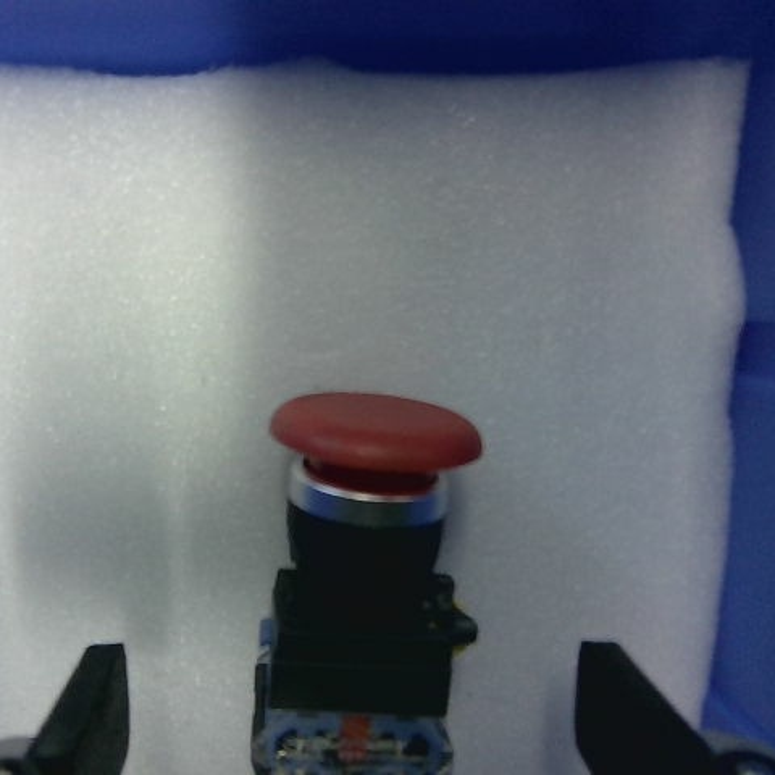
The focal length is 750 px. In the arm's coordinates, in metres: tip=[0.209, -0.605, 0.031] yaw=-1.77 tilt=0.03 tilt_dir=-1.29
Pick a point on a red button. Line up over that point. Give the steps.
Red button: at (365, 559)
Where the gripper would land: (359, 658)
Offset right in the image ~ -0.001 m
Offset up in the image ~ 0.029 m
Image right, in the arm's axes = (cos(yaw), sin(yaw)) = (cos(-1.77), sin(-1.77)) = (-0.198, -0.980)
Image up, in the arm's axes = (-sin(yaw), cos(yaw)) = (0.980, -0.198)
Move = offset right * image right + offset up * image up = -0.001 * (-0.198, -0.980) + 0.029 * (0.980, -0.198) = (0.029, -0.005) m
Goal = tip + move = (0.209, -0.605) + (0.029, -0.005) = (0.238, -0.610) m
Distance to move = sqrt(0.029**2 + (-0.005)**2) = 0.029 m
Already lined up (within 0.02 m)? 0.029 >= 0.02, so no
